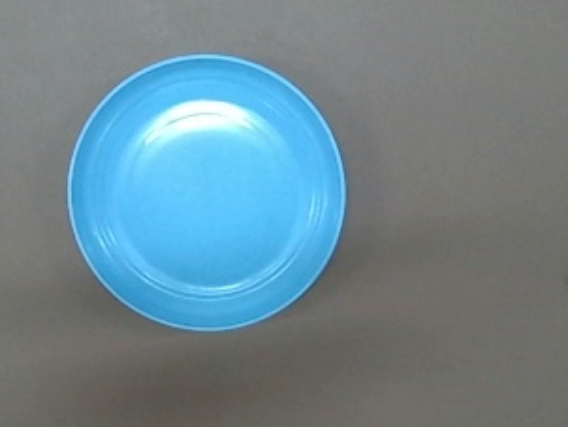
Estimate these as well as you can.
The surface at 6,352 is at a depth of 54.2 cm.
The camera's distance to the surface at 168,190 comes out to 53.3 cm.
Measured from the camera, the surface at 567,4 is 55.3 cm away.
